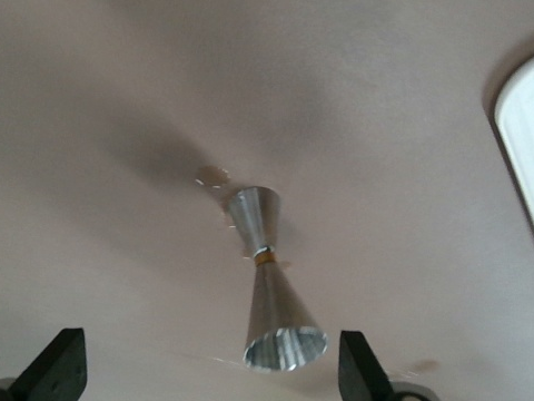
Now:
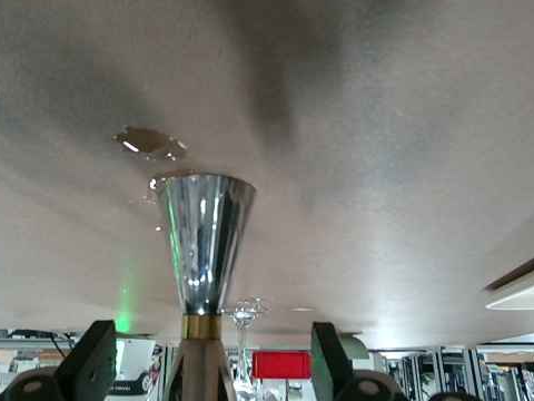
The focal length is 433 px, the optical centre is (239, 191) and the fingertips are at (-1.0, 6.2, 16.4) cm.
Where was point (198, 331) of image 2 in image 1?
[259, 261]
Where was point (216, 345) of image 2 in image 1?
[275, 270]
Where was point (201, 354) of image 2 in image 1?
[267, 273]
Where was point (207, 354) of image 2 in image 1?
[267, 274]
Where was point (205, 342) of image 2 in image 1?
[264, 265]
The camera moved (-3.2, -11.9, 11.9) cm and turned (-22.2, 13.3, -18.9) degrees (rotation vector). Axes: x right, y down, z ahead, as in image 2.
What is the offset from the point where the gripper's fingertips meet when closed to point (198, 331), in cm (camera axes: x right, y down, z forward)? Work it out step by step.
Same point in image 1: (259, 261)
Lens distortion: small
With the camera's turn undone = (259, 261) rotated by (22.2, -13.3, 18.9) degrees = (161, 79)
Parallax in y = 79 - 331 = -252 px
Pixels from centre = 79 - 191 = -112 px
Depth = (focal length · move down - pixels from centre · move ahead) / parallax = (433 · (-11.9) - (-112) · 11.9) / (-252) = (-5152.7 - (-1332.8)) / (-252) = -3819.9 / (-252) = 15.2 cm
Right of the camera = (x - centre x) · depth / focal length = (198 - 239) · 15.2 / 433 = -1.4 cm
Down from the camera = (y - centre y) · depth / focal length = (331 - 191) · 15.2 / 433 = 4.9 cm
From the fingertips = (right, down, depth) - fingertips = (-1.4, 4.9, 15.2) - (-1.0, 6.2, 16.4) = (-0.4, -1.3, -1.2) cm
Would the fingertips close on that exact spot? maybe
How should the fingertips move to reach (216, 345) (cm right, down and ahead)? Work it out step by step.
Same point in image 1: (275, 270)
Lens distortion: small
With the camera's turn undone = (275, 270) rotated by (22.2, -13.3, 18.9) degrees = (175, 93)
Parallax in y = 93 - 345 = -252 px
Pixels from centre = 93 - 191 = -98 px
Depth = (focal length · move down - pixels from centre · move ahead) / parallax = (433 · (-11.9) - (-98) · 11.9) / (-252) = (-5152.7 - (-1166.2)) / (-252) = -3986.5 / (-252) = 15.8 cm
Right of the camera = (x - centre x) · depth / focal length = (216 - 239) · 15.8 / 433 = -0.8 cm
Down from the camera = (y - centre y) · depth / focal length = (345 - 191) · 15.8 / 433 = 5.6 cm
From the fingertips = (right, down, depth) - fingertips = (-0.8, 5.6, 15.8) - (-1.0, 6.2, 16.4) = (0.2, -0.6, -0.6) cm
Would the fingertips close on that exact spot? yes
